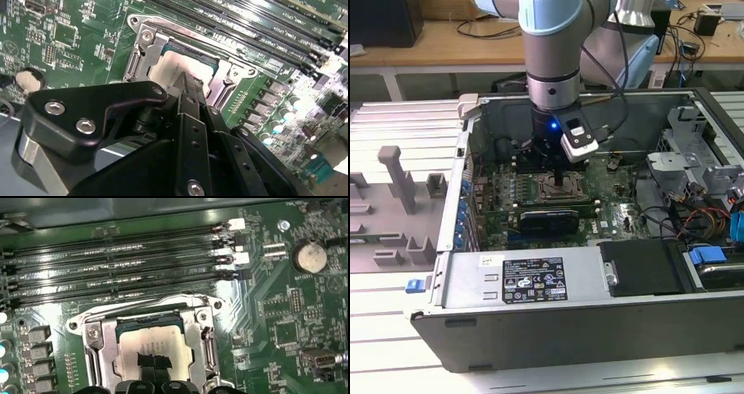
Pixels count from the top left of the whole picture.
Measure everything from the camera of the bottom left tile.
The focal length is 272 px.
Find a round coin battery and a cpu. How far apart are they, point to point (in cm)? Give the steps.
Round coin battery: at (309, 257), depth ≈ 17.8 cm
Cpu: at (148, 346), depth ≈ 16.8 cm
Offset across the image ≈ 12.2 cm
Depth offset = 17.8 − 16.8 = 1.0 cm
Total distance = √(offset across the image² + depth offset²) = √(12.2² + 1.0²) = 12.2 cm
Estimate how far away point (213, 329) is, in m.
0.174
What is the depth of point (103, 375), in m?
0.168
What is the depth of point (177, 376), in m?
0.170
